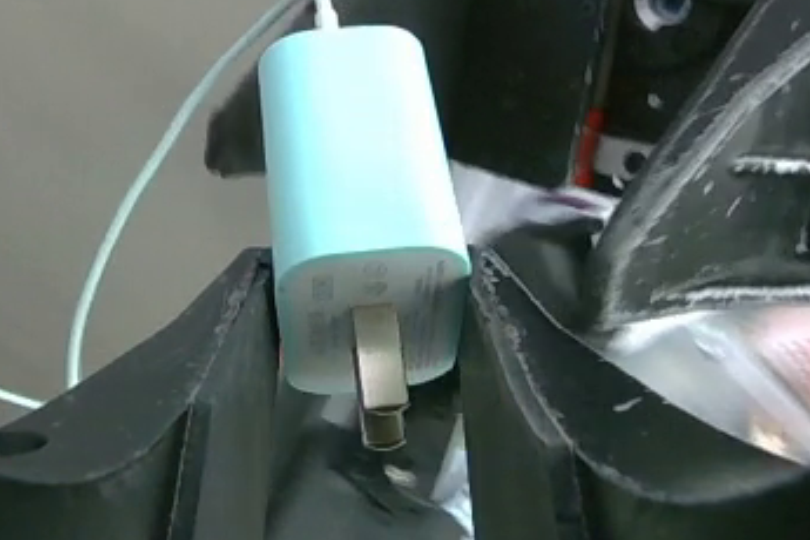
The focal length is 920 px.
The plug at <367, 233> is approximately 2.6cm in width.
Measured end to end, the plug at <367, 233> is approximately 6.5cm.
